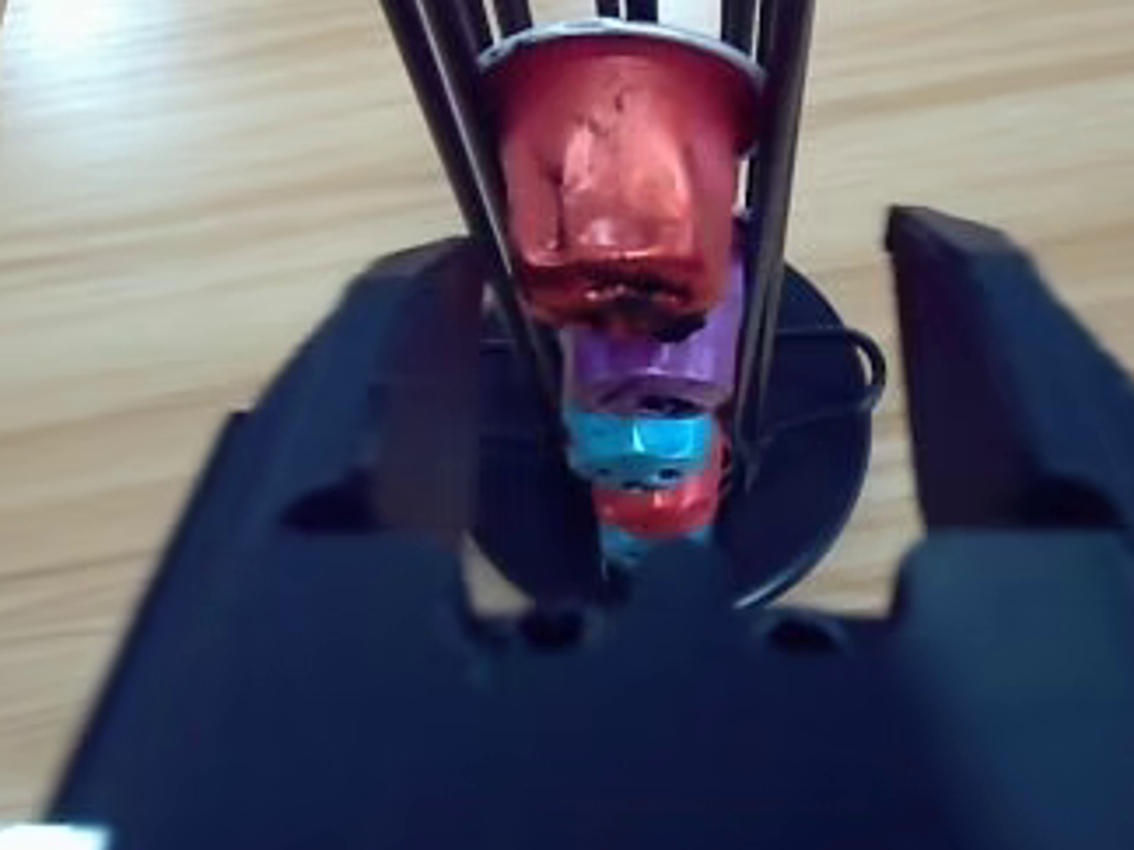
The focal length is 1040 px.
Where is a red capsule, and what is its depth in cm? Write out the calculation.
Location: (628, 120)
Edges: (594, 327), (628, 25)
Apparent size = sqrt((628 - 594)^2 + (327 - 25)^2) = 304 px
Actual size ≈ 3.3 cm
Distance = focal length * actual size / apparent size = 1040 * 3.3 / 304 = 11.3 cm
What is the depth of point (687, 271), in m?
0.109
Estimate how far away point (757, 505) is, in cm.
25.5
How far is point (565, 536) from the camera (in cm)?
25.4
